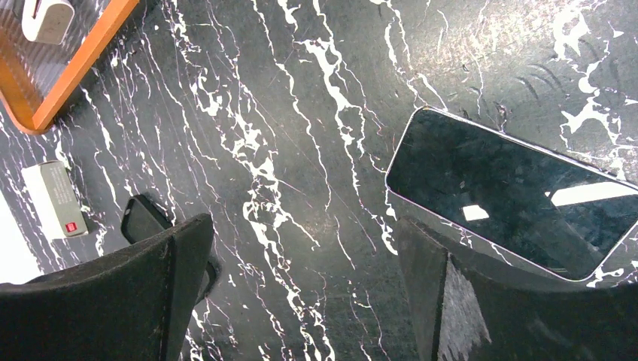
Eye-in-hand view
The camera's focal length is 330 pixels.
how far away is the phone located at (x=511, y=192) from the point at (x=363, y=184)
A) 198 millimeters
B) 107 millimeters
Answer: B
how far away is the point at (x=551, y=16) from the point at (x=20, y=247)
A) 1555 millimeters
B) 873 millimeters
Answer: B
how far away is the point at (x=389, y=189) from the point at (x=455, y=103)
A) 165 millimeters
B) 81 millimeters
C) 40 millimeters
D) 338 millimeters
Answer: B
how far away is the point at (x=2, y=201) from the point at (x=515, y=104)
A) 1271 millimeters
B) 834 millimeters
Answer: B
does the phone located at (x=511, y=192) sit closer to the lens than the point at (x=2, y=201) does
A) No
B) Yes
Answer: B
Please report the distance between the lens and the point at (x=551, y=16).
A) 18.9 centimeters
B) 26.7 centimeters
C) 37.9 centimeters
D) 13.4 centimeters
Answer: A
